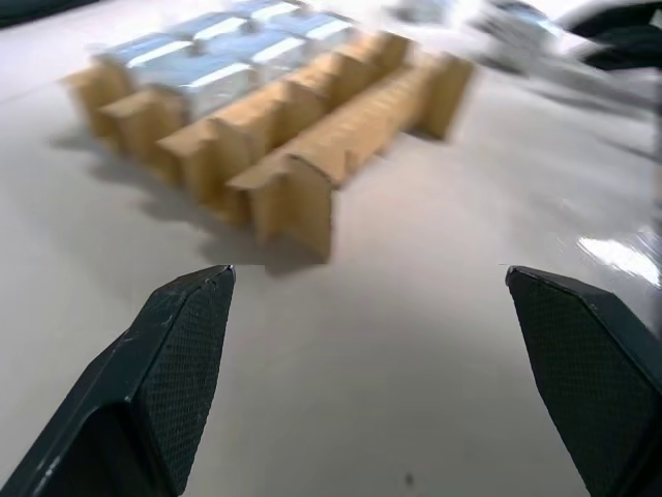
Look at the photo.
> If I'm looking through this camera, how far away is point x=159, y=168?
~21.5 cm
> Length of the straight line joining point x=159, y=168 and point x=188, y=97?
~4.1 cm
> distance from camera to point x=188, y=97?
~19.9 cm
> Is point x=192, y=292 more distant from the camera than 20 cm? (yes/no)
no
